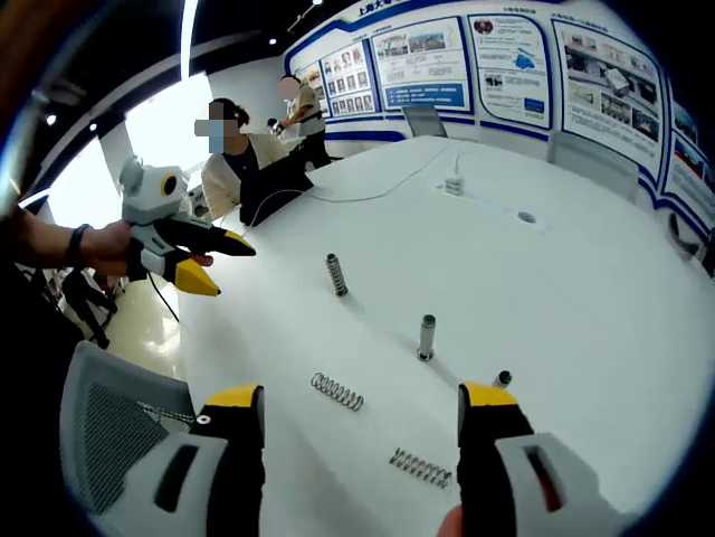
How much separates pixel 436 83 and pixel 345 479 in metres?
2.62

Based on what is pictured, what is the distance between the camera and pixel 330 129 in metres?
3.26

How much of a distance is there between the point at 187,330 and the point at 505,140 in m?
2.33

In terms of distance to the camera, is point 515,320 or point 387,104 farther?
point 387,104

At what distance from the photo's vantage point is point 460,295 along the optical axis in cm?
25.8

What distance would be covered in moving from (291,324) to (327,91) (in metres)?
3.81

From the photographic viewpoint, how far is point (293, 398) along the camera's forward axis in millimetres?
199

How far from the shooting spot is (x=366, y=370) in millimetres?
212

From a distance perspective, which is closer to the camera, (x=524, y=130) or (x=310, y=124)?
(x=524, y=130)

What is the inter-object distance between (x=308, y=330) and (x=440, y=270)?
0.595 ft

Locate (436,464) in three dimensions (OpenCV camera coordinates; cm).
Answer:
(5.8, 14.6, 13.4)

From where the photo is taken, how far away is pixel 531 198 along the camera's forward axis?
40.9 cm

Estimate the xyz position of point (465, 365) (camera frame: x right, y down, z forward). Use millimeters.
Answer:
(97, 83, 196)

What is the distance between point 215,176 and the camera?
65.9cm

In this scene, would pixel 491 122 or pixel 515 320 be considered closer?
pixel 515 320

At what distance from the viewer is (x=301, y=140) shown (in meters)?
1.84

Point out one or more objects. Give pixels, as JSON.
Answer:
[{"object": "grey mesh chair", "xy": [112, 449]}]

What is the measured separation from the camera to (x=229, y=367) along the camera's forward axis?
0.23 meters
